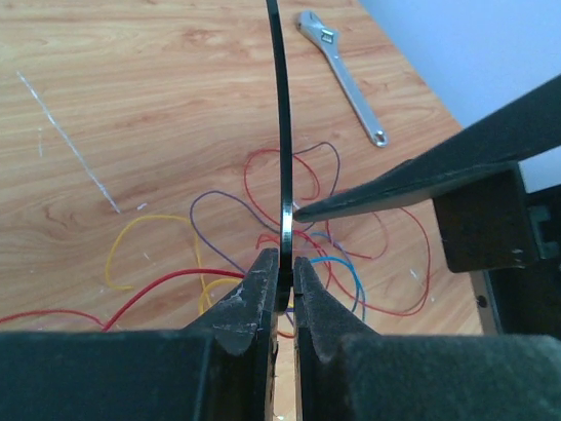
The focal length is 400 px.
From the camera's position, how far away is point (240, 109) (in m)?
0.46

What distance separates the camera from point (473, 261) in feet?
0.53

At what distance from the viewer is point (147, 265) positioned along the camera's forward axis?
1.057ft

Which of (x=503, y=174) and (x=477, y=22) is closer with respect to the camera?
(x=503, y=174)

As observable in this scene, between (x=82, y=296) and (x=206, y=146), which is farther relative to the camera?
(x=206, y=146)

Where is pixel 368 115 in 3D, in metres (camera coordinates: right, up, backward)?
(0.118, 0.127, -0.537)

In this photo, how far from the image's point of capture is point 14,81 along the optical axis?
1.177 feet

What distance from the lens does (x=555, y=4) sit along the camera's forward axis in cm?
55.6

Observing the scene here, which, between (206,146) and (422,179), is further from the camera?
(206,146)

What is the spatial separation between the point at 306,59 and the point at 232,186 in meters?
0.26

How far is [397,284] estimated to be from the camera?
0.42m

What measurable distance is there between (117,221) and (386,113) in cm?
40.0

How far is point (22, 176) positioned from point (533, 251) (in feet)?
1.14

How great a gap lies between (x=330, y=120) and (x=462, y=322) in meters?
0.28

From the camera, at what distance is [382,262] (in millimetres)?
424

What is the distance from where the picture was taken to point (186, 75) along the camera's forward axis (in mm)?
448

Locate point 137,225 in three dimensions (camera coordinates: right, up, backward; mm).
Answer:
(-119, -12, -336)

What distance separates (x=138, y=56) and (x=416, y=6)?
0.52 meters

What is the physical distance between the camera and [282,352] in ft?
0.31

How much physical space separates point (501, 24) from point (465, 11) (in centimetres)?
6.4

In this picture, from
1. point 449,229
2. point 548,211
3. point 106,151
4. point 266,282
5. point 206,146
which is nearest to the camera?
point 266,282

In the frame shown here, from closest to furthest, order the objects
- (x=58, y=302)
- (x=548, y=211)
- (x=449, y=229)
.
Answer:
1. (x=548, y=211)
2. (x=449, y=229)
3. (x=58, y=302)

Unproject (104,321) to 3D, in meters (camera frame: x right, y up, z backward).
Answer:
(-0.127, -0.080, -0.289)
